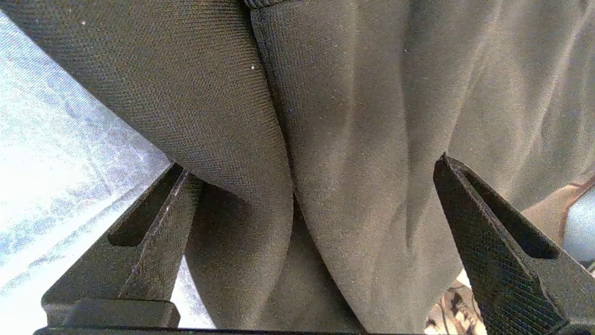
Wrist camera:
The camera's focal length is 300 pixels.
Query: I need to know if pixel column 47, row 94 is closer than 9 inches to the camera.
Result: Yes
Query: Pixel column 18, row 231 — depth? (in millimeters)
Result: Roughly 108 millimeters from the viewpoint.
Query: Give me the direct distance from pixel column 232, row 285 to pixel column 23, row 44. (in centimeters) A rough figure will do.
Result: About 11 centimeters, straight-line.
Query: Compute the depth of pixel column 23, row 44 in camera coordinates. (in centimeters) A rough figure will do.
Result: Pixel column 23, row 44 sits about 9 centimeters away.
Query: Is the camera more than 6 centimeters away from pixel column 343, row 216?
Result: Yes
